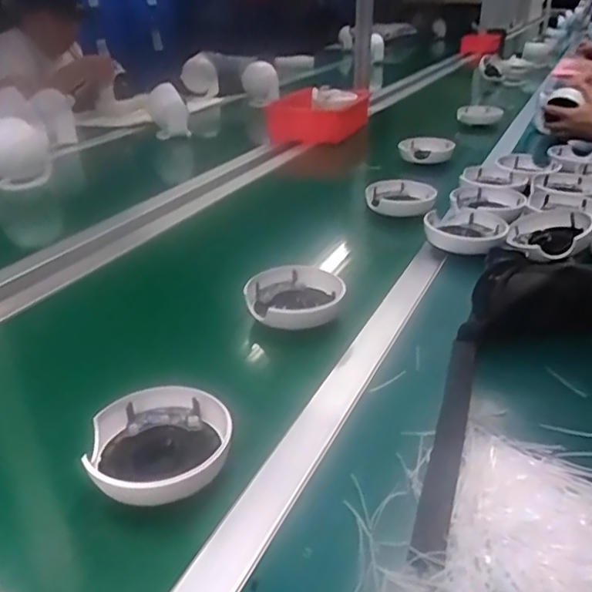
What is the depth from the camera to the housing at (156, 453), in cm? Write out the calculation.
Edges: (81, 456), (227, 456)
True span parallel to the image plane ≈ 12.2 cm
Apparent span = 227 - 81 = 146 px
Focal length ≈ 580 px
Distance = focal length * true span / apparent span = 580 * 12.2 / 146 = 48.5 cm
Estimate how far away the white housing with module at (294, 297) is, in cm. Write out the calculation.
Edges: (243, 290), (346, 290)
True span parallel to the image plane ≈ 12.3 cm
Apparent span = 346 - 243 = 103 px
Distance = focal length * true span / apparent span = 580 * 12.3 / 103 = 69.3 cm
